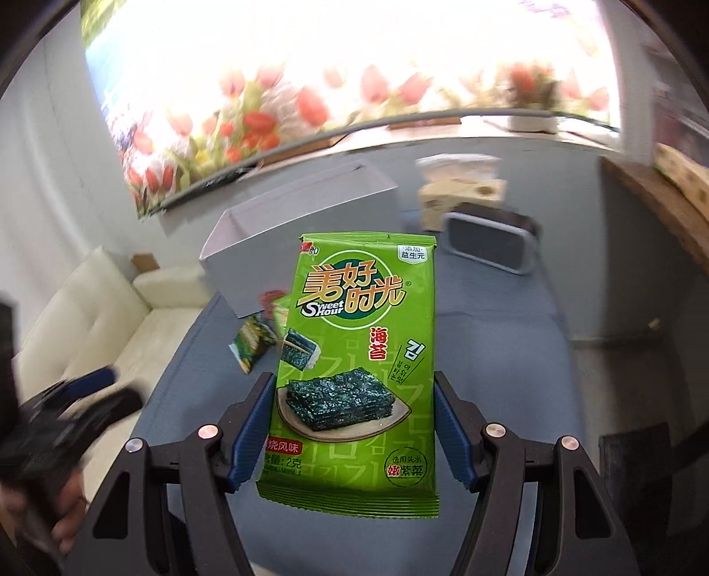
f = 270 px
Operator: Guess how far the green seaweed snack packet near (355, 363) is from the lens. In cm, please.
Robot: ~11.3 cm
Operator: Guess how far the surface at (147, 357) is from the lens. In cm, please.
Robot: ~83.9 cm
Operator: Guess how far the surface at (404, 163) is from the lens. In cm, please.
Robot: ~53.7 cm
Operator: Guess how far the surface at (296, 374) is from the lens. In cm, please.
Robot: ~11.2 cm
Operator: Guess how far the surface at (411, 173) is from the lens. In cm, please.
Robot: ~54.9 cm
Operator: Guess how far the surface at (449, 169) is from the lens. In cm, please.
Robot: ~36.9 cm
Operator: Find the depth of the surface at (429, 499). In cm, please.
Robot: ~8.3 cm
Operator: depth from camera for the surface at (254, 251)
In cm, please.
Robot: ~34.4 cm
